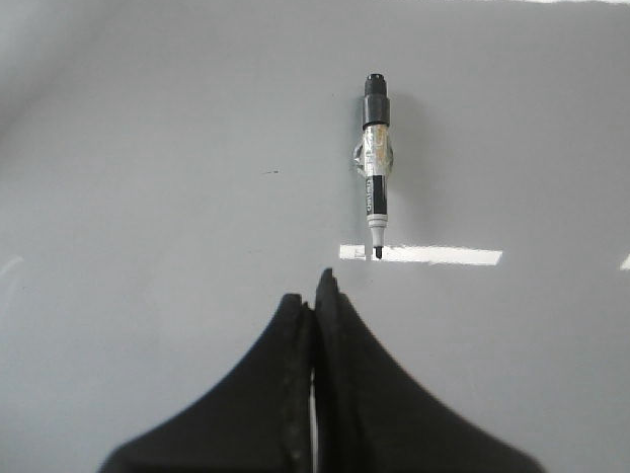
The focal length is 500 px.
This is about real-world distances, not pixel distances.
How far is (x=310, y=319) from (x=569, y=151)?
333 mm

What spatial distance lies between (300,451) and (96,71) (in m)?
0.396

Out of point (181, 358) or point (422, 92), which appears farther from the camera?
point (422, 92)

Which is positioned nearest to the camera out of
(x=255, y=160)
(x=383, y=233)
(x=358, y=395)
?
(x=358, y=395)

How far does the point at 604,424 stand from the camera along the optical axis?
0.357m

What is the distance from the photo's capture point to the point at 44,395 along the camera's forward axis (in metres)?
0.351

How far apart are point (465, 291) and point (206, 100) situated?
24.3 cm

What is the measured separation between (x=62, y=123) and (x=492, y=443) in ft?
1.307

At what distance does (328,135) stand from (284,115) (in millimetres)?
38

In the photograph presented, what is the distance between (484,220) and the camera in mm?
370

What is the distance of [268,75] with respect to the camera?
38.5 centimetres

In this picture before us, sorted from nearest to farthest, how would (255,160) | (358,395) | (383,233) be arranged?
(358,395) < (383,233) < (255,160)

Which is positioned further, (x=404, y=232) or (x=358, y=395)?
(x=404, y=232)

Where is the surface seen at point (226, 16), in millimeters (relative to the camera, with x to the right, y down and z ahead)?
(-71, -176, 392)

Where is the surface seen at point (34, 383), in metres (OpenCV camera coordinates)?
(-0.194, 0.101, 0.352)

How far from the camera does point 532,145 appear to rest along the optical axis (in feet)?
1.239

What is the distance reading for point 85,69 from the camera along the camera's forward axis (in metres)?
0.387

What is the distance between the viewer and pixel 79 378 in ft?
1.159

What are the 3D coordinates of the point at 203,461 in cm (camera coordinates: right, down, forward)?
(-1.2, 2.4, 5.6)

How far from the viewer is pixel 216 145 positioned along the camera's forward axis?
377mm

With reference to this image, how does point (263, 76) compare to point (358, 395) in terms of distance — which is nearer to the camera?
point (358, 395)

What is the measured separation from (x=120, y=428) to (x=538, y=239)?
32.6 centimetres

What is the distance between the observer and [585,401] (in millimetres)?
358
